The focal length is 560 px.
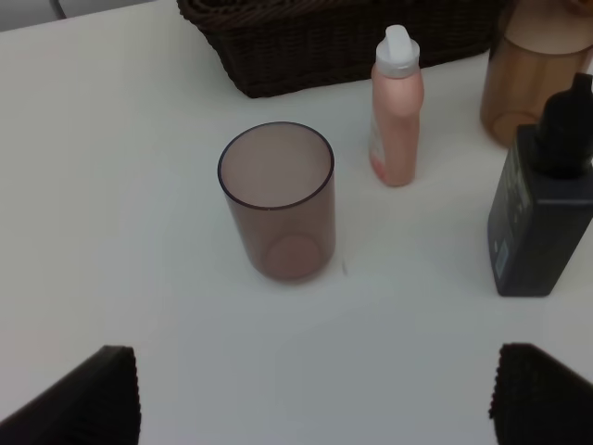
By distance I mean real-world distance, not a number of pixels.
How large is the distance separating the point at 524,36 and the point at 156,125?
31.0cm

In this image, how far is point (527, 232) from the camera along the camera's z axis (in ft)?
1.07

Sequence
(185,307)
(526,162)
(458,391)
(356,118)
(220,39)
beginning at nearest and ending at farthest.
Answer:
1. (526,162)
2. (458,391)
3. (185,307)
4. (220,39)
5. (356,118)

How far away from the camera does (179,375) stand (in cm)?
37.5

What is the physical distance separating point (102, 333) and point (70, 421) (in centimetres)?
33.0

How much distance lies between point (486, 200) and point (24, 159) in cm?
38.9

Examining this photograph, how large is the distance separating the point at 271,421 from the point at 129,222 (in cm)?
19.4

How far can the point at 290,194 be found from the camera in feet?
1.31

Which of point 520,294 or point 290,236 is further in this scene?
point 520,294

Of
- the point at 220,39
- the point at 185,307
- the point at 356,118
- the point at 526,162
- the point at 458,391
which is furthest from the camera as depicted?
the point at 356,118

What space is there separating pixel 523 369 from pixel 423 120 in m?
0.42

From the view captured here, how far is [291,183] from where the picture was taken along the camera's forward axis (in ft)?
1.29

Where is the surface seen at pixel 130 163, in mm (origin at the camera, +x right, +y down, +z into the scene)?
(-141, -48, 484)

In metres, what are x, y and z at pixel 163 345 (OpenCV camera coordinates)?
(-0.090, 0.086, 0.388)

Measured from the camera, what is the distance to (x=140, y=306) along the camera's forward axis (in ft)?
1.33

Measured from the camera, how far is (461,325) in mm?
387

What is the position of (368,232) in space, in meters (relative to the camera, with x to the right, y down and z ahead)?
(0.056, 0.010, 0.434)

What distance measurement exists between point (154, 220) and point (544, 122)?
291mm

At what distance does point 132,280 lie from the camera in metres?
0.42

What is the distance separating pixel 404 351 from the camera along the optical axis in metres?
0.38

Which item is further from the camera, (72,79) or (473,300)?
(72,79)

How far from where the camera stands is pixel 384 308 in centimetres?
39.7

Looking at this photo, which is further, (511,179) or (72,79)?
(72,79)
